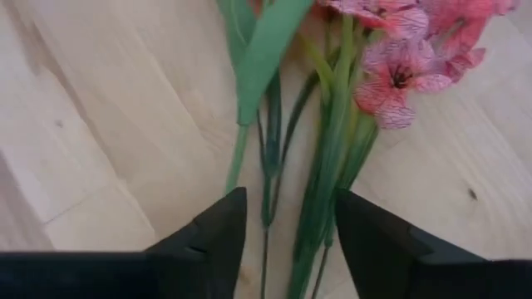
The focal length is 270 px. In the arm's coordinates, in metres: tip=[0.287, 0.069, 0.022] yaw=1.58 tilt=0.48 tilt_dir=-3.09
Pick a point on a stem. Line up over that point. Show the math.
Stem: at (237, 160)
Where the gripper would land: (289, 192)
Offset right in the picture: about -0.028 m
Offset up in the picture: about 0.017 m
Picture right, in the arm's axes = (cos(yaw), sin(yaw)) = (cos(1.58), sin(1.58)) = (-0.009, 1.000)
Picture up, in the arm's axes = (-sin(yaw), cos(yaw)) = (-1.000, -0.009)
Move = offset right * picture right + offset up * picture up = -0.028 * (-0.009, 1.000) + 0.017 * (-1.000, -0.009) = (-0.017, -0.028) m
Goal = tip + move = (0.287, 0.069) + (-0.017, -0.028) = (0.270, 0.041) m
Distance to move = sqrt((-0.017)^2 + (-0.028)^2) = 0.033 m
Lined up before moving (within 0.02 m)? 0.033 >= 0.02, so no
